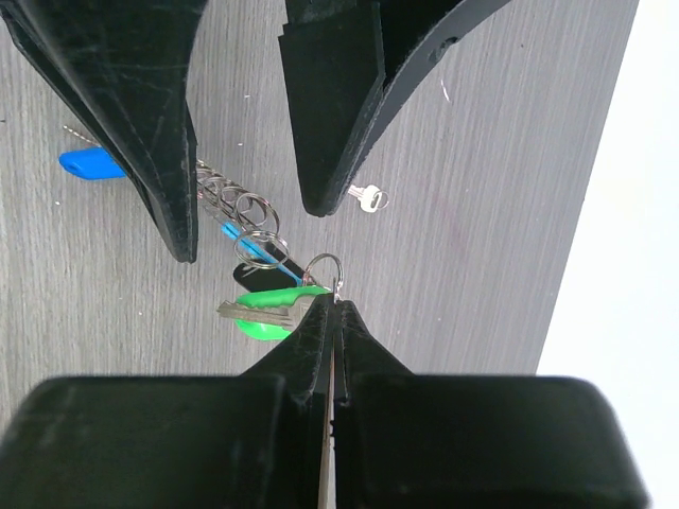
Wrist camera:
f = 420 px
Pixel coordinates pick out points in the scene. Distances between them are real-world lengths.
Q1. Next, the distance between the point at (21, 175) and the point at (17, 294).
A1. about 2.9 inches

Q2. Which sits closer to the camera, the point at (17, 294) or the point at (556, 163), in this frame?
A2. the point at (17, 294)

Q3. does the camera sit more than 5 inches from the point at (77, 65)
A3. no

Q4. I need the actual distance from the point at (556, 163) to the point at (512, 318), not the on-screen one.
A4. about 8.5 inches

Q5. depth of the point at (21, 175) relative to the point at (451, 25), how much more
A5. about 5.8 inches

